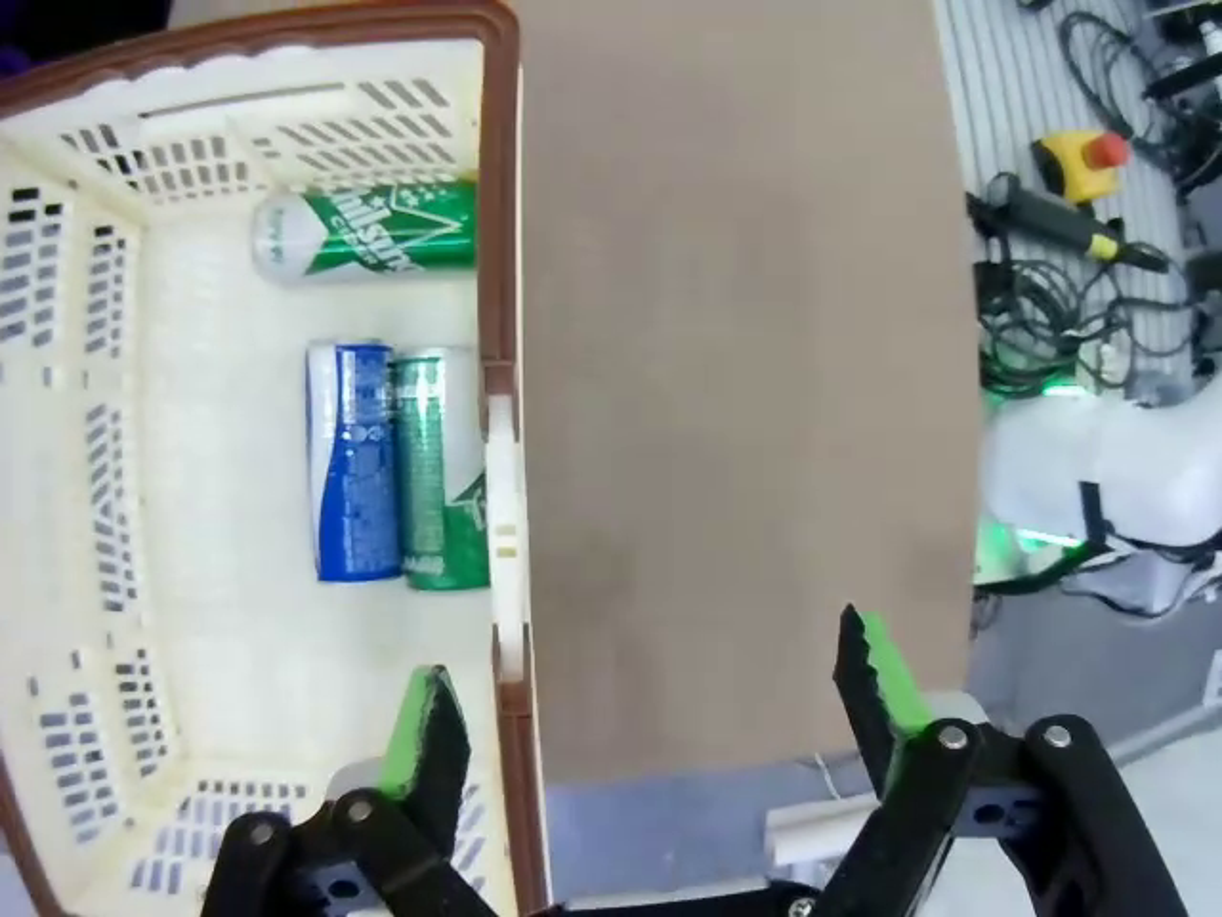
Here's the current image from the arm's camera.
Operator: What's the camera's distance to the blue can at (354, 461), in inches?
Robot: 14 inches
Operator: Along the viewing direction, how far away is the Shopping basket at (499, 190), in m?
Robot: 0.21 metres
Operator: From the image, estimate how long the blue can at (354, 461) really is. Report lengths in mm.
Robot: 126 millimetres
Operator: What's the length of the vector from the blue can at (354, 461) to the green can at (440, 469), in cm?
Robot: 5 centimetres
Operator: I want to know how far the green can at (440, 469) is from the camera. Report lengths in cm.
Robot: 36 centimetres
